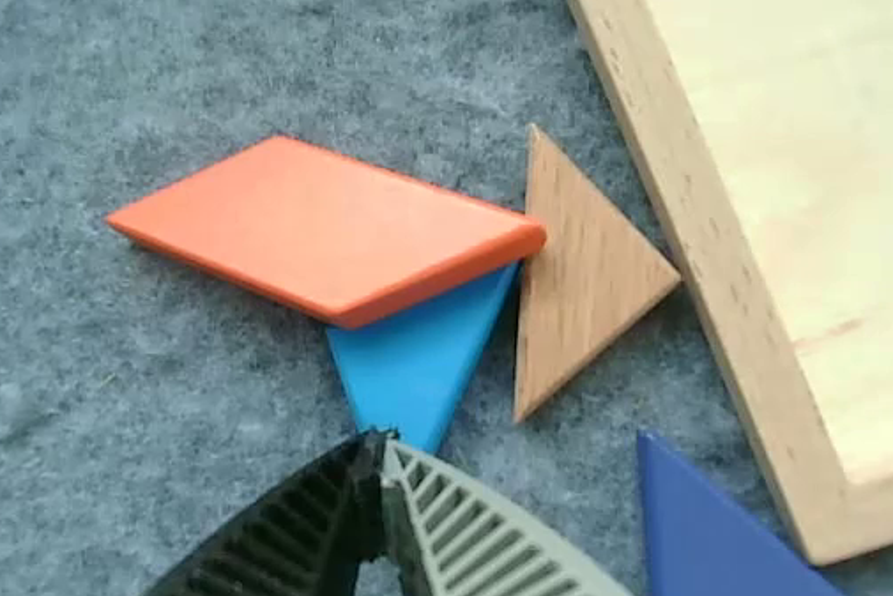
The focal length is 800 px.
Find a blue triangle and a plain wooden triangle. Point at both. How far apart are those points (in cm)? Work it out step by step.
Blue triangle: pixel (734, 593), depth ≈ 11.1 cm
Plain wooden triangle: pixel (596, 276), depth ≈ 12.0 cm
Difference in the image plane ≈ 4.8 cm
Depth difference = 12.0 - 11.1 = 0.9 cm
Straight-line distance = √(difference in the image plane² + depth difference²) = √(4.8² + 0.9²) = 4.9 cm
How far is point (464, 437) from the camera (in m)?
0.13
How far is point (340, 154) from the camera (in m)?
0.12
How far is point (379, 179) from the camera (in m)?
0.12
